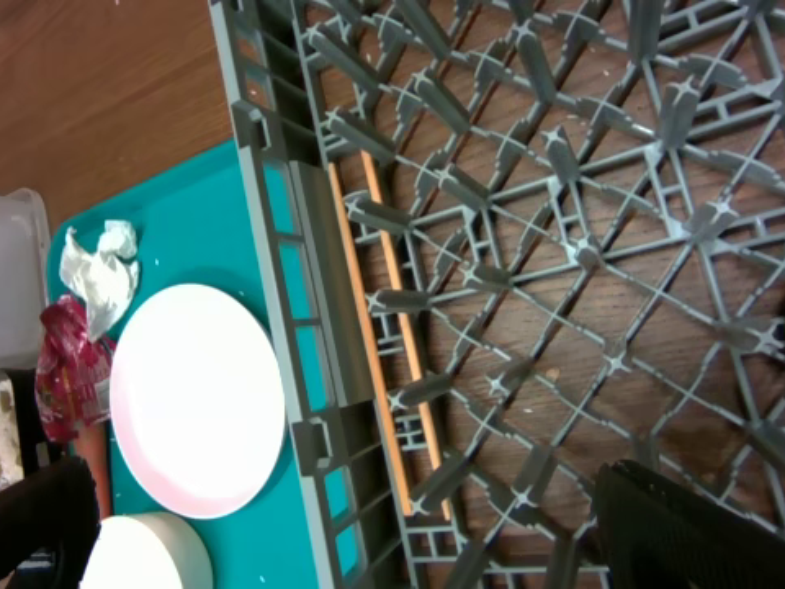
(1) Measure the sideways offset of the white tissue located at column 98, row 277 from the jaws. No need to be exact.
Solution: 22 centimeters to the left
(2) How far forward must the end effector still travel before its fingertips come level with the white tissue located at column 98, row 277? No need to be exact.
Solution: 36 centimeters
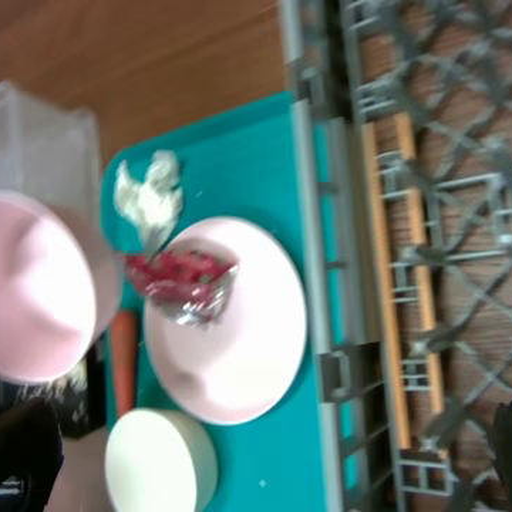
(3) Measure the sideways offset of the red shiny wrapper from the jaws. No need to be exact.
Solution: 9 centimeters to the left
(4) How far forward must the end effector still travel before its fingertips come level with the red shiny wrapper? No need to be exact.
Solution: 31 centimeters
